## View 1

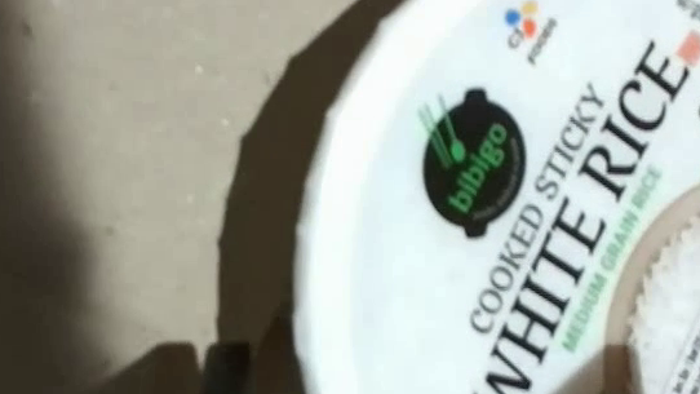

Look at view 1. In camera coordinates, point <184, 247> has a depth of 17 centimeters.
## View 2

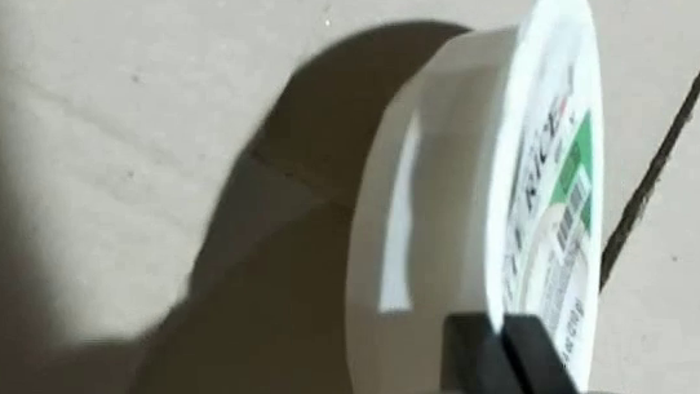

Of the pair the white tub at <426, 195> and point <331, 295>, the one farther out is point <331, 295>.
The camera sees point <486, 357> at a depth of 15 centimeters.
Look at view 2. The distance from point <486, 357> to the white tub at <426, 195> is 4 centimeters.
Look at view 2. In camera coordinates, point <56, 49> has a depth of 23 centimeters.
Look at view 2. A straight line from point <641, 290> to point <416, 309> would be 15 centimeters long.
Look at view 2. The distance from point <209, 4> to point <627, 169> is 13 centimeters.
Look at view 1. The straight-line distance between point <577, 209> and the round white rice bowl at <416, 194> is 4 centimeters.
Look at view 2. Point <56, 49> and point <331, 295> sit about 9 centimeters from each other.
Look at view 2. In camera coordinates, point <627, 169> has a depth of 29 centimeters.
